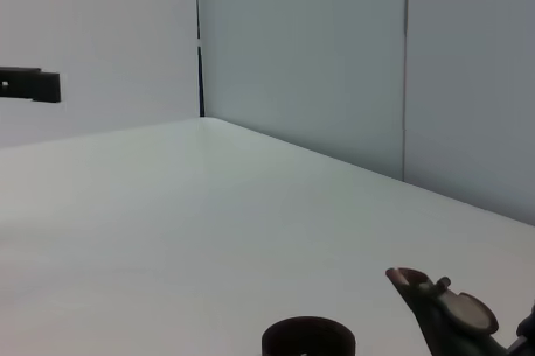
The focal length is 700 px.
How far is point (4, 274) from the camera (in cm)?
52.5
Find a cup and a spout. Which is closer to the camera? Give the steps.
Cup: pixel (308, 350), depth ≈ 40.3 cm
Spout: pixel (440, 312), depth ≈ 25.8 cm
Compare the depths: 25.8 < 40.3
Answer: spout
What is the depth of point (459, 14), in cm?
65.3
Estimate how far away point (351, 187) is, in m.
0.717
